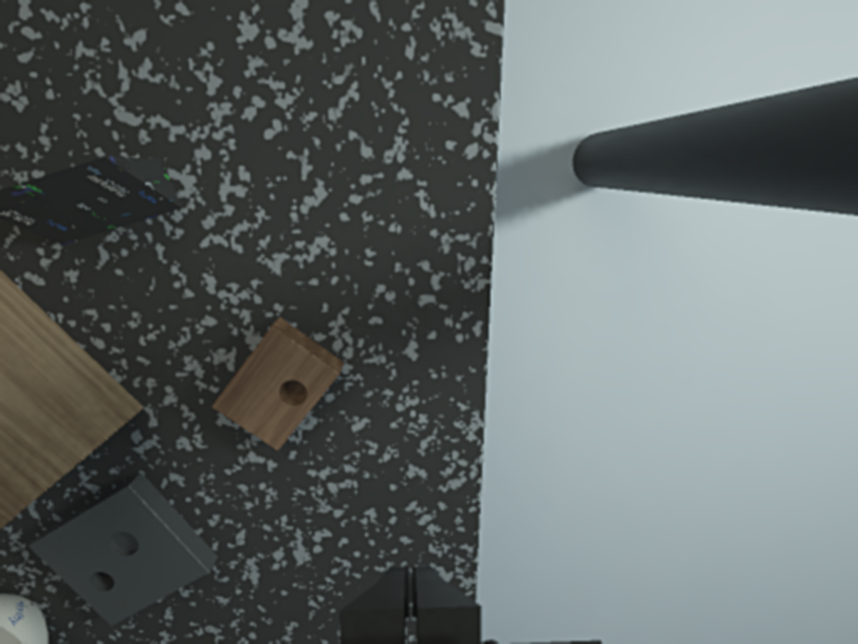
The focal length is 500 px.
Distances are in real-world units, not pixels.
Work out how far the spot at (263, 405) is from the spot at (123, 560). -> Approximately 6.1 inches
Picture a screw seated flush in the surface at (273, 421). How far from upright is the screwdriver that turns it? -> Approximately 0°
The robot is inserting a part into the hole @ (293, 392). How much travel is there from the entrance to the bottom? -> Approximately 0.6 inches
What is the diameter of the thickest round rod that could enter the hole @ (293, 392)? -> Approximately 0.7 inches
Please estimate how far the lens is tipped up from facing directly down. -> Approximately 17°
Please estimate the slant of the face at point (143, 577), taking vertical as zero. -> Approximately 90°
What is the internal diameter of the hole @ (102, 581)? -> Approximately 0.6 inches
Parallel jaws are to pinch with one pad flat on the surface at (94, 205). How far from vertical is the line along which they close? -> Approximately 61°
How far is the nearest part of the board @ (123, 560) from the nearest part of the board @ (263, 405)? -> Approximately 3.2 inches
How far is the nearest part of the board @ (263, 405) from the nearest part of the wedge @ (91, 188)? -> Approximately 3.1 inches
